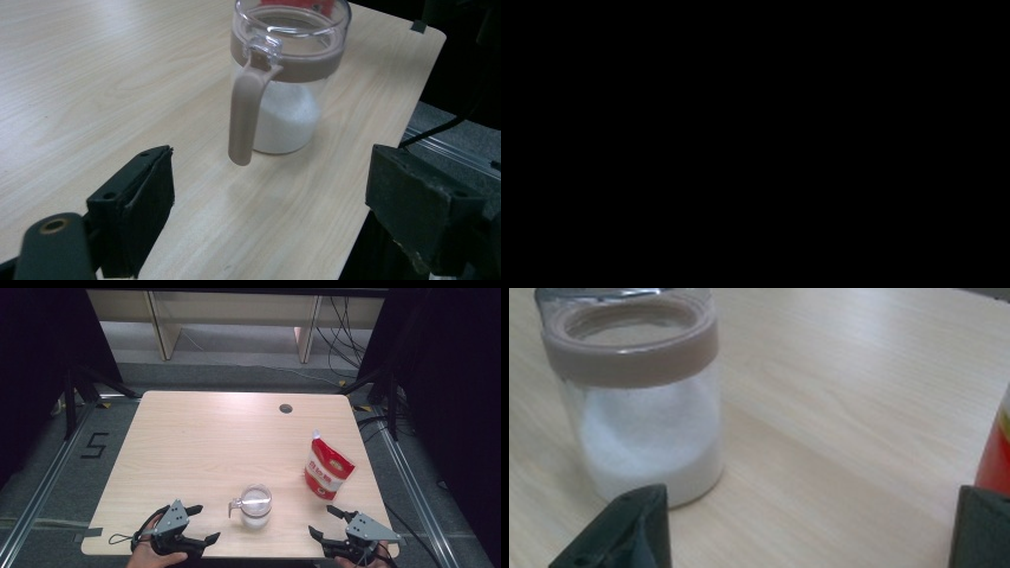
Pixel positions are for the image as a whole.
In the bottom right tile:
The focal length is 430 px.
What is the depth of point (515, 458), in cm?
27.1
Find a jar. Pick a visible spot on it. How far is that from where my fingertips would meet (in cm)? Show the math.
Where the fingertips would meet: at (804, 506), depth ≈ 11.2 cm
Jar: at (640, 381), depth ≈ 18.1 cm
Forward = object depth - fingertip depth = 18.1 - 11.2 = 6.9 cm
Right of the fingertips ≈ -6.4 cm
Down from the fingertips ≈ -4.9 cm
Straight-line distance = √(forward² + right² + down²) = √(6.9² + (-6.4)² + (-4.9)²) = 10.6 cm
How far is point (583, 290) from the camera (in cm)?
18.1
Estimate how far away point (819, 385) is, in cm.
34.7
